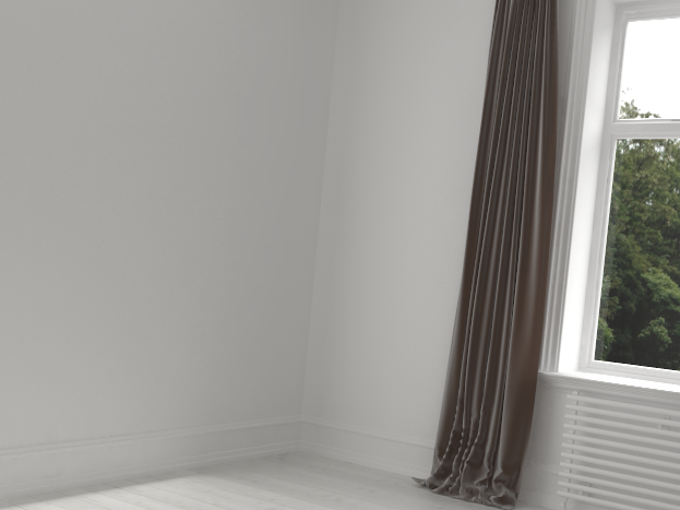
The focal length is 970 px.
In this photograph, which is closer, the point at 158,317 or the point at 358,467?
the point at 158,317

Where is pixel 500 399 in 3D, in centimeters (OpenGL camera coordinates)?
(81, -73, -489)

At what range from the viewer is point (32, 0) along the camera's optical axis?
4.00m

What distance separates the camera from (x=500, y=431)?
493cm

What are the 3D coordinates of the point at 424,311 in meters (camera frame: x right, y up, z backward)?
(0.46, -0.31, -5.35)

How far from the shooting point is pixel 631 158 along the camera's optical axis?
16.9 feet

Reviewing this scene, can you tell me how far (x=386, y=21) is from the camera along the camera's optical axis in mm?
5613

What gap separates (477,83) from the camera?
5267mm

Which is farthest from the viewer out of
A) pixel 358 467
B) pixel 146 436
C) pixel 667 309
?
pixel 358 467

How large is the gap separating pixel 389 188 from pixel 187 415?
1714 millimetres

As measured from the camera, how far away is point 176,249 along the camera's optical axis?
4.79m

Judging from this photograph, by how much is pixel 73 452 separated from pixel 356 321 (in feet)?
6.24

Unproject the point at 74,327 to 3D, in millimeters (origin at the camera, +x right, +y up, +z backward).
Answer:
(-1188, -322, -4275)

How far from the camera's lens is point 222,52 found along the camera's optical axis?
4.98 meters

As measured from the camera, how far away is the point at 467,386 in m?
5.02

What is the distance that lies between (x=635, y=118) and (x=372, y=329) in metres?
1.79

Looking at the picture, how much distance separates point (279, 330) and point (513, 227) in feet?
4.81

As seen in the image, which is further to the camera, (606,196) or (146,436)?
(606,196)

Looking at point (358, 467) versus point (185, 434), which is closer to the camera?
point (185, 434)

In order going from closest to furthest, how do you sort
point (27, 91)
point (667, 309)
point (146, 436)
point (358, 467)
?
point (27, 91), point (146, 436), point (667, 309), point (358, 467)

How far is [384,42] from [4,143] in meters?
2.46

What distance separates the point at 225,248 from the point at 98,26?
1339 millimetres

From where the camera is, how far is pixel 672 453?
4458 mm
